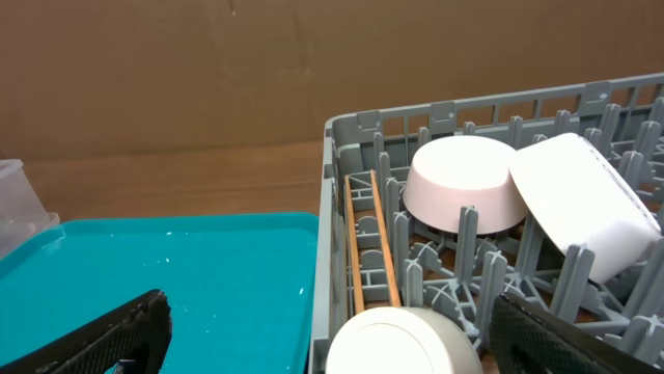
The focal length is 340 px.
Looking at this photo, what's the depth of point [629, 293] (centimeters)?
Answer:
Its depth is about 25.8 centimeters.
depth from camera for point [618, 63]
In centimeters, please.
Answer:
I'd say 50.2 centimeters.
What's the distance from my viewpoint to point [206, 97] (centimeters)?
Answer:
Point [206, 97] sits about 62.0 centimeters away.
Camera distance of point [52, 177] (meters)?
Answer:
Looks like 0.670 meters.
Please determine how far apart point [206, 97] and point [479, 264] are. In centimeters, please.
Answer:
~53.9 centimeters
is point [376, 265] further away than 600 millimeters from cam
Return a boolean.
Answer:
False
